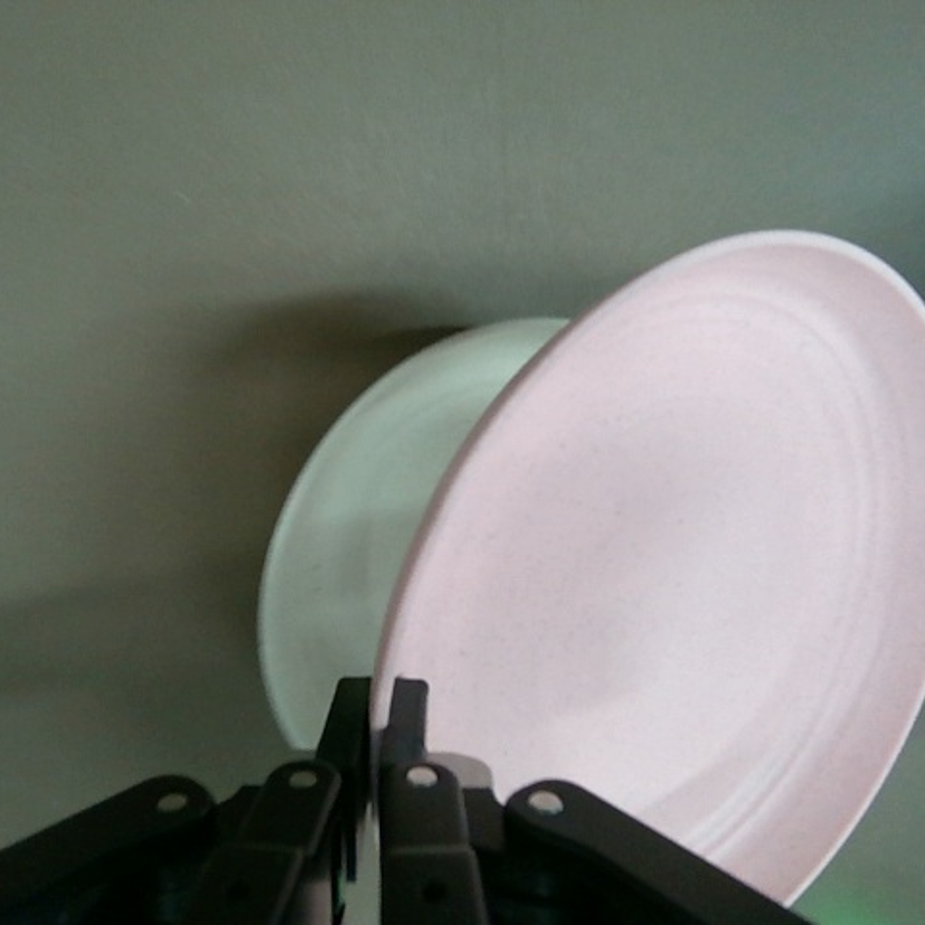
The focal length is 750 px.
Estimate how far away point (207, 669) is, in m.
0.27
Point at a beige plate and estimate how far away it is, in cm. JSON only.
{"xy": [353, 542], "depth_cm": 25.3}
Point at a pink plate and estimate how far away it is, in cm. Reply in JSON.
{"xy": [708, 559], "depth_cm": 19.0}
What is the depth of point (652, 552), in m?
0.18
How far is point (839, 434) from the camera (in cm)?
19.0
